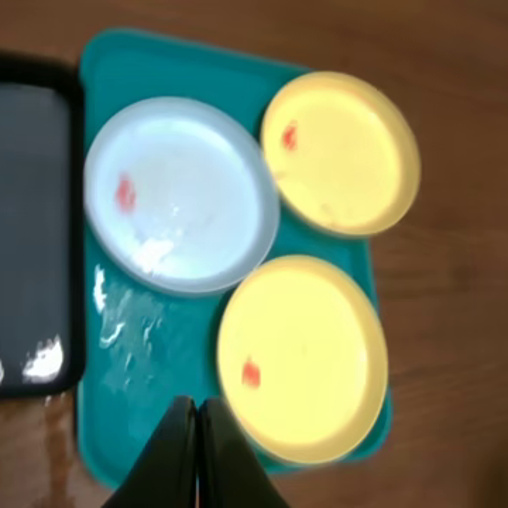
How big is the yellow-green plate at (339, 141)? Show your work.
Actual size ~ 18.4 cm
Edge pixels: (303, 76), (380, 230)
Size in pixels = sqrt((380 - 303)**2 + (230 - 76)**2) = 172 px
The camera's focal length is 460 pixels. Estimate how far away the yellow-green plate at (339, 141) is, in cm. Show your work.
Distance from the camera = focal length * actual size / size in pixels = 460 * 18.4 / 172 = 49.2 cm
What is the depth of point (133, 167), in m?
0.416
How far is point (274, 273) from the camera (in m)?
0.434
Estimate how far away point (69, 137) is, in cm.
40.1
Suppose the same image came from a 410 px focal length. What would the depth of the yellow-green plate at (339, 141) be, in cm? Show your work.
Distance from the camera = focal length * actual size / size in pixels = 410 * 18.4 / 172 = 43.9 cm
